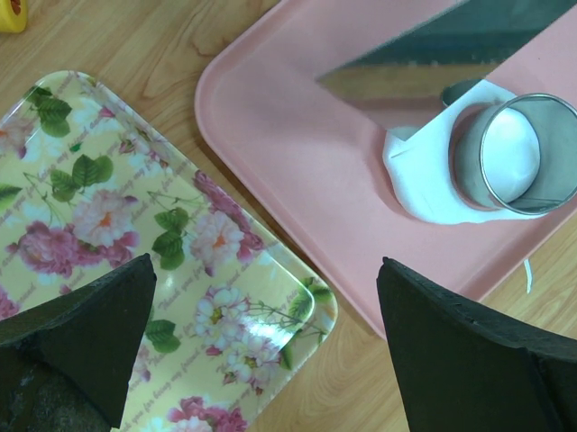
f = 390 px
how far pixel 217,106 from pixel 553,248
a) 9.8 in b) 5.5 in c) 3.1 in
a
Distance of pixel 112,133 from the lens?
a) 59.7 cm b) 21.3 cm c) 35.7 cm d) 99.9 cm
b
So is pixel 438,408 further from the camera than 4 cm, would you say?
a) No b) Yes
b
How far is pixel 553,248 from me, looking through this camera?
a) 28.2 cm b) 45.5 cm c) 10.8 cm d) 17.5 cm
a
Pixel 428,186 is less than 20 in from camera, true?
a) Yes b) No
a
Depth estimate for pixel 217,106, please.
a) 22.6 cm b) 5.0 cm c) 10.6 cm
a
